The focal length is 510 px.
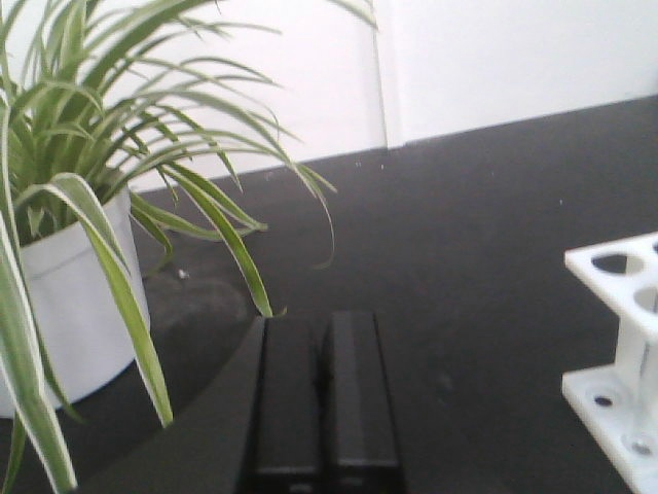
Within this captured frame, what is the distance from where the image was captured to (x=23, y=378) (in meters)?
0.210

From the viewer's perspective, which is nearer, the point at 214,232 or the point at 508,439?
the point at 508,439

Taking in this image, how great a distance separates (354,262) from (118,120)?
0.780 feet

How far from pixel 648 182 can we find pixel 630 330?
1.037 ft

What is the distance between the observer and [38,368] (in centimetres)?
21.0

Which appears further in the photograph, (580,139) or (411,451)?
(580,139)

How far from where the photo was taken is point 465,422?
29.8 centimetres

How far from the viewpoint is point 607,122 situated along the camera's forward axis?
2.315 feet

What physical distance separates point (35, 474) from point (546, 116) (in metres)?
0.756

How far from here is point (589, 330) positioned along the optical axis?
0.349m

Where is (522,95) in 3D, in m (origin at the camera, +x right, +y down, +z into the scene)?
(0.303, -0.190, 0.756)

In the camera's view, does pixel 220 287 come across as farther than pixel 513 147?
No

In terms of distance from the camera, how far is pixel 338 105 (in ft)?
2.414

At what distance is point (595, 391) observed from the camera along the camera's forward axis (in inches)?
11.56

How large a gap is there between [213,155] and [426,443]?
709mm

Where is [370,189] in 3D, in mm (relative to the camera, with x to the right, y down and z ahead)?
(66, -42, 628)

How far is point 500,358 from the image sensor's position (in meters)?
0.339
